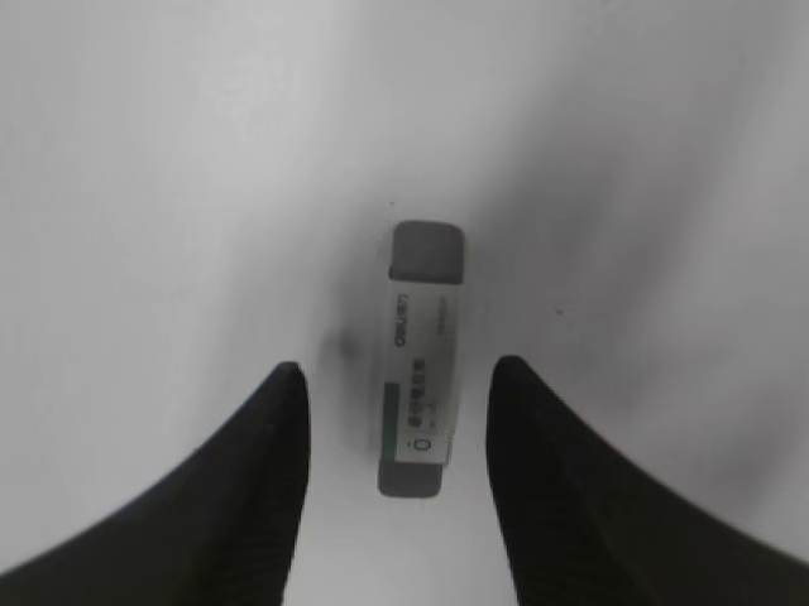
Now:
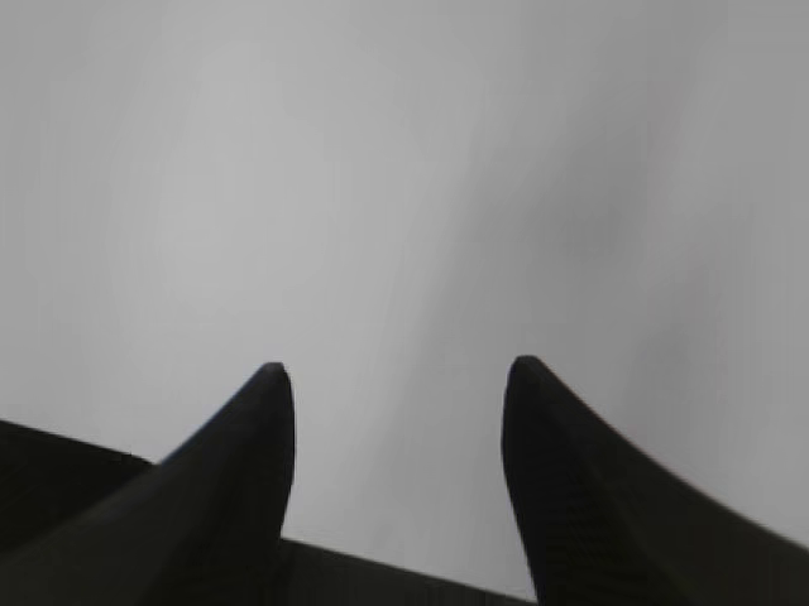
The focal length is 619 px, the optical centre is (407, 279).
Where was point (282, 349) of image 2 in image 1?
out of view
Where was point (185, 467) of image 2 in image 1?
on the gripper
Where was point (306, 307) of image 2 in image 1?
out of view
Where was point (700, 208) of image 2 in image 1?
out of view
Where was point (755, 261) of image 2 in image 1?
out of view
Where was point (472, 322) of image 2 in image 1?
out of view
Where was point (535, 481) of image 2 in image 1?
on the gripper
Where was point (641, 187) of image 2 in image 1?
out of view
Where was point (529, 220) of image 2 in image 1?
out of view
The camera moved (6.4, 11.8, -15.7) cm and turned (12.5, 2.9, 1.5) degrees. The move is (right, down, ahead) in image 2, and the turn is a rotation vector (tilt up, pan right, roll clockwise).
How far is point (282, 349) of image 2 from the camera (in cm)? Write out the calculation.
Match in image 1: out of view, so can't triangulate
Estimated depth ≈ 30.9 cm
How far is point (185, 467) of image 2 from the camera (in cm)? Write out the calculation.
Match in image 1: it moves with the camera, so can't triangulate
Estimated depth ≈ 8.2 cm
